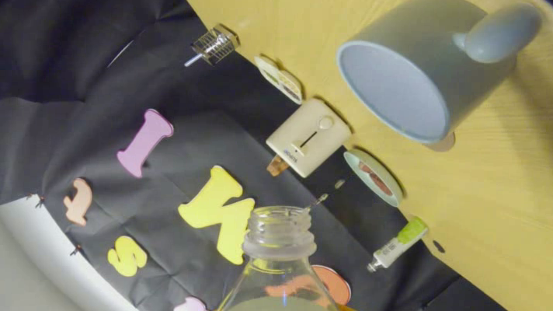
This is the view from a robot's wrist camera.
Input: From where this photo was taken, how far away is the spot at pixel 311,182, in cm? Round it.
Output: 82 centimetres
Input: Estimate the distance from the camera to the spot at pixel 300,194. Answer in cm. Round it.
Output: 83 centimetres
Input: Does the spot at pixel 258,288 sit beyond the 4 centimetres mark from the camera? (Y/N)
Output: Y
Input: What's the z-distance of the spot at pixel 149,41 from the camera, in cm? Round it.
Output: 84 centimetres
Input: how far away is the spot at pixel 304,229 from the camera in this shot
Answer in cm. Round it.
Output: 11 centimetres
